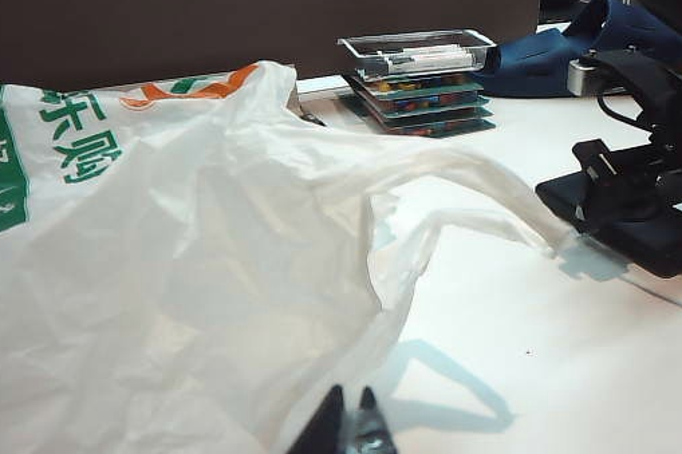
Q: In which lateral direction, left or right, does the bag near 197,257 sit relative to the gripper?
A: left
Q: Tell me how much farther the gripper must advance to line up with the bag near 197,257. No need to be exact.
A: around 0.14 m
